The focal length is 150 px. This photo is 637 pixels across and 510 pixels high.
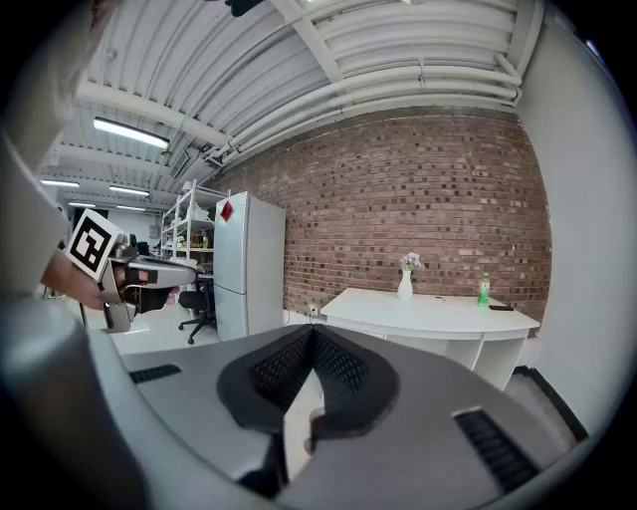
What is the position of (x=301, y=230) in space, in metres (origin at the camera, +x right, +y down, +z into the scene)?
(-0.188, -0.227, 1.573)

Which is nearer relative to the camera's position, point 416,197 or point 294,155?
point 416,197

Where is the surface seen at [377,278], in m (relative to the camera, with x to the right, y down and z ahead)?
(0.502, 0.227, 1.205)

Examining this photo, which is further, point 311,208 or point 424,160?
point 311,208

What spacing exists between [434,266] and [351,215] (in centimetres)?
81.9

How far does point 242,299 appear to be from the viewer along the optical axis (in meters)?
1.113

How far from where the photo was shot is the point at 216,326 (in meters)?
1.580

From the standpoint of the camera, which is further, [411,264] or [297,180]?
[297,180]

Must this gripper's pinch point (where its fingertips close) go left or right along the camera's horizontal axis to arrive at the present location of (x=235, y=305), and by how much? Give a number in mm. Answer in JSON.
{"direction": "left", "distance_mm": 716}

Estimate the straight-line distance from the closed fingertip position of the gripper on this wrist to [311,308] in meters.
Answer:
1.499

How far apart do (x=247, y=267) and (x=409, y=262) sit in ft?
4.012

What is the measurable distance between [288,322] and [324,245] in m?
0.982

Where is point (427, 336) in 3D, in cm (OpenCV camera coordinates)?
(52.1, 40.4, 56.3)

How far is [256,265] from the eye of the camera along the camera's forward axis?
124.5 cm

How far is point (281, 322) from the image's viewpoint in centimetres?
157.8

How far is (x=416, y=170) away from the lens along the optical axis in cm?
104.5

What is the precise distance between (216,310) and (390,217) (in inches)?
74.87

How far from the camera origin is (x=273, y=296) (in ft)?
4.756

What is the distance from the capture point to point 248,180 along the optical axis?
6.772ft

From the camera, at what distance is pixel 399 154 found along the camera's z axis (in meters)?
1.105

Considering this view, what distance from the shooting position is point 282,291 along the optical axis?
158.4 centimetres

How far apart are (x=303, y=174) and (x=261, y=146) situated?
1032 millimetres

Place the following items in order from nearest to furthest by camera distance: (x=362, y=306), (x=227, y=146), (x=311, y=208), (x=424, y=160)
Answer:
1. (x=362, y=306)
2. (x=424, y=160)
3. (x=311, y=208)
4. (x=227, y=146)

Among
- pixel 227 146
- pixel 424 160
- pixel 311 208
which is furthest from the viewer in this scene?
pixel 227 146

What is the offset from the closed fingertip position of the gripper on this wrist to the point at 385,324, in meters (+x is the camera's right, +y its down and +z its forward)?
(0.311, 0.276, 0.497)

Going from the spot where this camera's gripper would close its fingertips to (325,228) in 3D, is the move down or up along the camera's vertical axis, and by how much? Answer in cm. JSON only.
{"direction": "up", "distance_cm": 28.0}

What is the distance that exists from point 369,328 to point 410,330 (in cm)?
20.1
